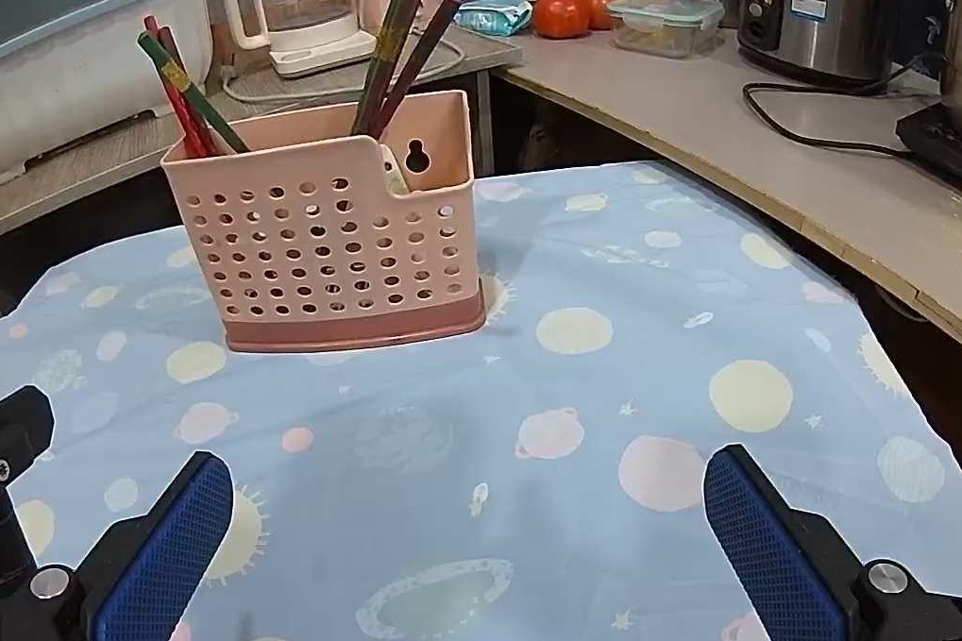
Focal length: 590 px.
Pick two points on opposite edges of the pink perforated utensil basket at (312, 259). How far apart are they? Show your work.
Actual span: about 16.0 cm
Edge pixels: (311, 109), (341, 348)
Apparent span = sqrt((341 - 311)^2 + (348 - 109)^2) = 241 px
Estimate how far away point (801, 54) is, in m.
0.64
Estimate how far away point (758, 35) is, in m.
0.68
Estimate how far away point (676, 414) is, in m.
0.32
